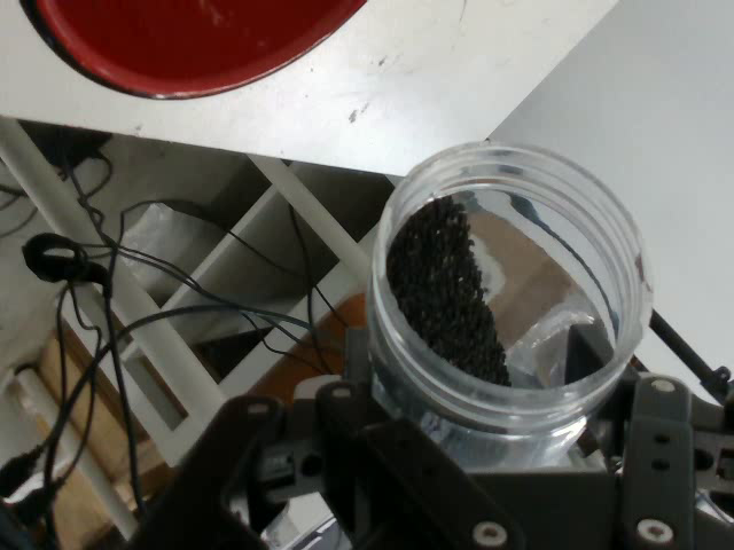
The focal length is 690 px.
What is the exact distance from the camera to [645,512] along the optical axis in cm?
9.9

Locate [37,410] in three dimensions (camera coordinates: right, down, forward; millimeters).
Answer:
(-770, 320, 1631)

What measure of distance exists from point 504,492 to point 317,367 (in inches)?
44.48

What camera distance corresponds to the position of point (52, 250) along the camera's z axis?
0.637 metres

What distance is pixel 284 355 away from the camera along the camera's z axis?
1.248m

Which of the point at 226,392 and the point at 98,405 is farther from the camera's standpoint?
the point at 98,405

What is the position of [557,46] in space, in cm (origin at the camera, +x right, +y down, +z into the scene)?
(17.5, -21.0, 64.5)

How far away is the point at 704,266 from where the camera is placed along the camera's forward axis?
0.941 m

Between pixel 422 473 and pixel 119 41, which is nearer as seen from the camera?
pixel 422 473

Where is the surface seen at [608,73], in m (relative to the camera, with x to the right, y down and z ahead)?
(0.326, -0.272, 0.950)

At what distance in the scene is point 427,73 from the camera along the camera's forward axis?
502mm

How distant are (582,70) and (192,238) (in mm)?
905

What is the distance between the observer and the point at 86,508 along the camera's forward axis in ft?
5.350

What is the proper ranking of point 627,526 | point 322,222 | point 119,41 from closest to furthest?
point 627,526
point 119,41
point 322,222

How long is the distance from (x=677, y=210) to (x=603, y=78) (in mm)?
205

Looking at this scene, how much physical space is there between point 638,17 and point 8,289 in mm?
1157

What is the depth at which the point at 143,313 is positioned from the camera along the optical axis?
2.404 ft

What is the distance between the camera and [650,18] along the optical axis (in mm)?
910

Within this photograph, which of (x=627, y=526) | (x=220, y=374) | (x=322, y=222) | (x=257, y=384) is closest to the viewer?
(x=627, y=526)

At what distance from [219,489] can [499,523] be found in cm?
4.5

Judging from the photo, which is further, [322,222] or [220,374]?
[220,374]

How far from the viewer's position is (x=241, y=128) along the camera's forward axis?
0.394 m

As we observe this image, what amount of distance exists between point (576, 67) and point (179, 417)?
100.7cm
